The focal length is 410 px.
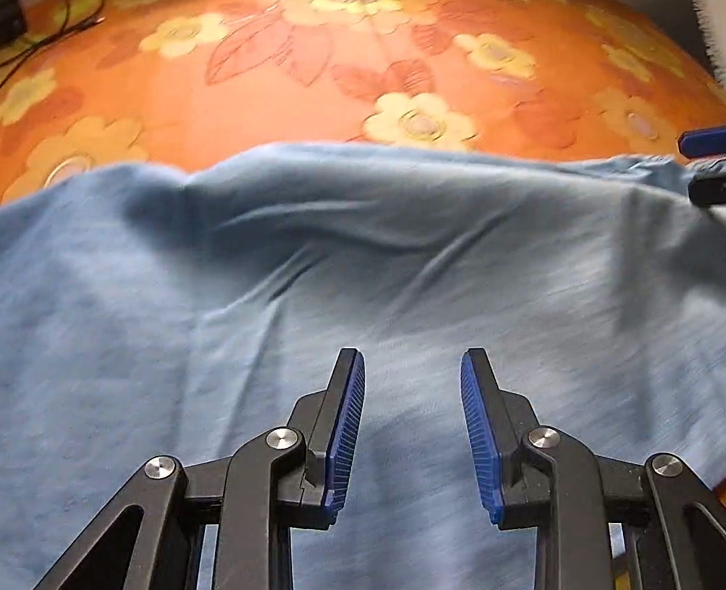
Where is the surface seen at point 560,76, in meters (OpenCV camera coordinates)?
(0.155, -0.174, 0.270)

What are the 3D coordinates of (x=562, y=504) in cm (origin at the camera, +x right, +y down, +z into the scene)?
(3.2, 3.7, 5.8)

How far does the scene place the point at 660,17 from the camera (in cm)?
41.2

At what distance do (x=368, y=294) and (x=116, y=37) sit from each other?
302 millimetres

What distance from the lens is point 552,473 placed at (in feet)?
0.219

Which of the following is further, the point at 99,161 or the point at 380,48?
the point at 380,48

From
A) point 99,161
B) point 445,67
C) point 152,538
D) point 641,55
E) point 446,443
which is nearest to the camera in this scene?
point 152,538

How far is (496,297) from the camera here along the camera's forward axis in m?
0.154

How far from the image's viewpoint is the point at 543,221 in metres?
0.153

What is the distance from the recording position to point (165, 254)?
14.4 centimetres

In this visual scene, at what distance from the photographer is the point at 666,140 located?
10.16 inches

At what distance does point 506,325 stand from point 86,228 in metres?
0.172

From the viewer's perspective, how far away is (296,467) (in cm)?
7.9

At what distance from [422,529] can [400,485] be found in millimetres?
17

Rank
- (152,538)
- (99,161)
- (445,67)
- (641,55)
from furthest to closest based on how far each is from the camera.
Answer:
(641,55) → (445,67) → (99,161) → (152,538)

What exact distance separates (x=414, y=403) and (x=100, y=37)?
1.173 feet

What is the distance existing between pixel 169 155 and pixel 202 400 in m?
0.131

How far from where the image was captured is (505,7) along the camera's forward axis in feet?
1.065

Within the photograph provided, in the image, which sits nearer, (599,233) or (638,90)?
(599,233)

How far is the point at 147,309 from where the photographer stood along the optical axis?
0.134 meters

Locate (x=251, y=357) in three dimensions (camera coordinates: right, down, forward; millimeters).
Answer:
(-38, 21, 136)

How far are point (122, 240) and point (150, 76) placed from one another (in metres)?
0.151

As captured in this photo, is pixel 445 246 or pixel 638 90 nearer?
pixel 445 246
